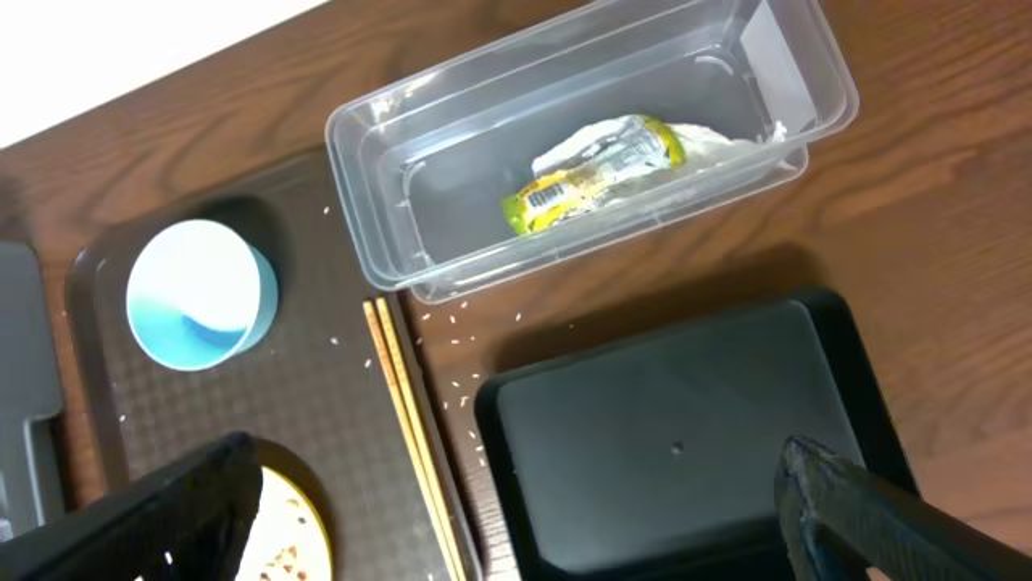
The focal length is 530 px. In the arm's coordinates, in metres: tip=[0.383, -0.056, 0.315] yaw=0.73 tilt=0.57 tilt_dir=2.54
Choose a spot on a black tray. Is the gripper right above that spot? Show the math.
Black tray: at (295, 392)
Spot straight below the gripper: (574, 385)
Error right in the image ≈ -0.233 m
Error up in the image ≈ -0.010 m
Image right, in the arm's axes = (cos(yaw), sin(yaw)) = (cos(0.73), sin(0.73)) = (0.745, 0.667)
Image up, in the arm's axes = (-sin(yaw), cos(yaw)) = (-0.667, 0.745)
Move = error right × image right + error up × image up = -0.233 × (0.745, 0.667) + (-0.010) × (-0.667, 0.745) = (-0.167, -0.163) m
Target = tip + move = (0.383, -0.056) + (-0.167, -0.163) = (0.216, -0.219) m
Distance to move = √((-0.167)² + (-0.163)²) = 0.233 m
Lined up (within 0.02 m)? 0.233 ≥ 0.02, so no
